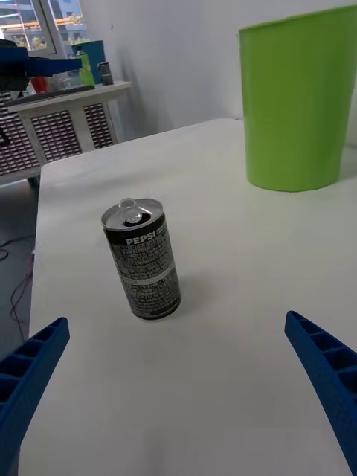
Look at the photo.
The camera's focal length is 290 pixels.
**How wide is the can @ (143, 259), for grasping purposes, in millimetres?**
The can @ (143, 259): about 50 millimetres.

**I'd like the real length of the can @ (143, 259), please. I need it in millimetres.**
112 millimetres, roughly.

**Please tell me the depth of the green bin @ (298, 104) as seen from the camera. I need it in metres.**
About 0.380 metres from the camera.

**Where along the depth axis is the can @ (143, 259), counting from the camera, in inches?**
Looks like 9.2 inches.

